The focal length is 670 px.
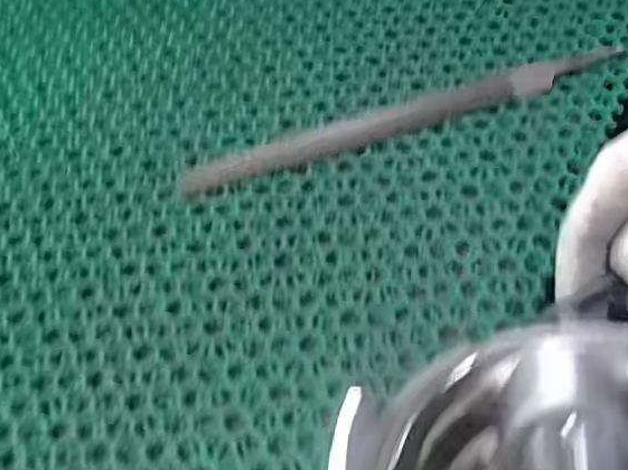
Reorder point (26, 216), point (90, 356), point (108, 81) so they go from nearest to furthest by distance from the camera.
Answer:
point (90, 356) < point (26, 216) < point (108, 81)

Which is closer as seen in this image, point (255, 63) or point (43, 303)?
point (43, 303)

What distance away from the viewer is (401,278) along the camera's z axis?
0.304m

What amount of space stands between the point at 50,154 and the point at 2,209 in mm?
36

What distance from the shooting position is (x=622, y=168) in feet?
0.883

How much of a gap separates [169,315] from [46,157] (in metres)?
0.121

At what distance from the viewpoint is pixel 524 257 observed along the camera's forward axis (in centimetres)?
29.9

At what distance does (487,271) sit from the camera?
0.981ft

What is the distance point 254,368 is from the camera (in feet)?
0.965

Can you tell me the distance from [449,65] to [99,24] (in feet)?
0.709

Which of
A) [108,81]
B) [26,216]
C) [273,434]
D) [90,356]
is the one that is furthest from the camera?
[108,81]

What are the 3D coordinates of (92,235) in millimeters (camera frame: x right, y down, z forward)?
(-106, -1, 340)

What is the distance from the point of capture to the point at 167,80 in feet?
1.264

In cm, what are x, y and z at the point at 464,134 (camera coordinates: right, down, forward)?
(7.7, -5.2, 33.8)

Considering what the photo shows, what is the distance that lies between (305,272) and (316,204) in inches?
1.45

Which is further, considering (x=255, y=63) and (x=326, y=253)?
(x=255, y=63)

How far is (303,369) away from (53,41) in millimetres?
261

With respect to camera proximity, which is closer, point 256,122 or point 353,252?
point 353,252

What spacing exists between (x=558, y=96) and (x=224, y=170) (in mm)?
178

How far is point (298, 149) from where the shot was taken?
0.347m

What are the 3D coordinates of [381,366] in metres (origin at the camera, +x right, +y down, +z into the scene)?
(0.029, 0.055, 0.284)

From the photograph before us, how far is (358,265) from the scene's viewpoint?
31.2 centimetres

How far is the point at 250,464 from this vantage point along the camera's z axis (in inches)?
10.82
